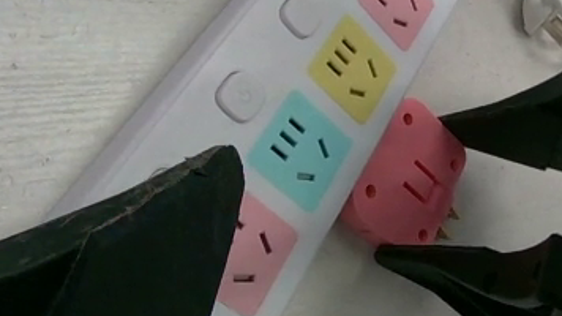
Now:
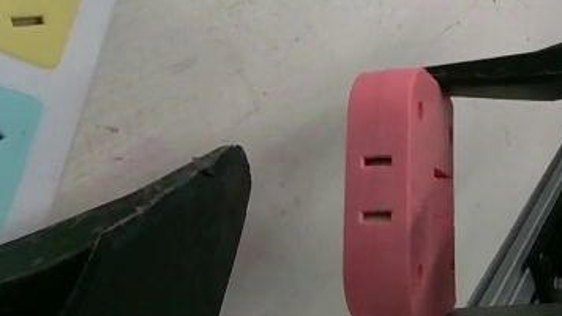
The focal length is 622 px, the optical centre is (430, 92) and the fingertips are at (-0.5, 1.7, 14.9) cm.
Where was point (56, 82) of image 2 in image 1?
[361, 133]
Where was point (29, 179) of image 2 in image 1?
[334, 186]
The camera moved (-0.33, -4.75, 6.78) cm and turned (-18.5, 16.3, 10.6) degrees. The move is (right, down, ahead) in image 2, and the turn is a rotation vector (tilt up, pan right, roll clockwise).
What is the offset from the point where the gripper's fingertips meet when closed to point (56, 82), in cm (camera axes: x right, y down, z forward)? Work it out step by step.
Same point in image 1: (361, 133)
Lens distortion: small
Without the rotation = (361, 133) rotated by (18.5, -16.3, -10.6) degrees = (155, -45)
Parallax in y = -45 - 82 = -127 px
Pixels from centre = -45 - 92 = -137 px
Depth = (focal length * move down - pixels from centre * move ahead) / parallax = (622 * (-4.75) - (-137) * 6.78) / (-127) = (-2954.5 - (-928.86)) / (-127) = -2025.64 / (-127) = 15.9 cm
Right of the camera = (x - centre x) * depth / focal length = (56 - 430) * 15.9 / 622 = -9.6 cm
Down from the camera = (y - centre y) * depth / focal length = (82 - 92) * 15.9 / 622 = -0.3 cm
From the fingertips = (right, down, depth) - fingertips = (-9.6, -0.3, 15.9) - (-0.5, 1.7, 14.9) = (-9.1, -2.0, 1.0) cm
Would closing now pinch that exact spot? no
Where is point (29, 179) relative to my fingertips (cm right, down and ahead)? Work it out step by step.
Same point in image 1: (334, 186)
Lens distortion: small
Without the rotation = (334, 186) rotated by (18.5, -16.3, -10.6) degrees = (141, 18)
Parallax in y = 18 - 179 = -161 px
Pixels from centre = 18 - 92 = -74 px
Depth = (focal length * move down - pixels from centre * move ahead) / parallax = (622 * (-4.75) - (-74) * 6.78) / (-161) = (-2954.5 - (-501.72)) / (-161) = -2452.78 / (-161) = 15.2 cm
Right of the camera = (x - centre x) * depth / focal length = (29 - 430) * 15.2 / 622 = -9.8 cm
Down from the camera = (y - centre y) * depth / focal length = (179 - 92) * 15.2 / 622 = 2.1 cm
From the fingertips = (right, down, depth) - fingertips = (-9.8, 2.1, 15.2) - (-0.5, 1.7, 14.9) = (-9.3, 0.4, 0.3) cm
Would closing now pinch that exact spot? no
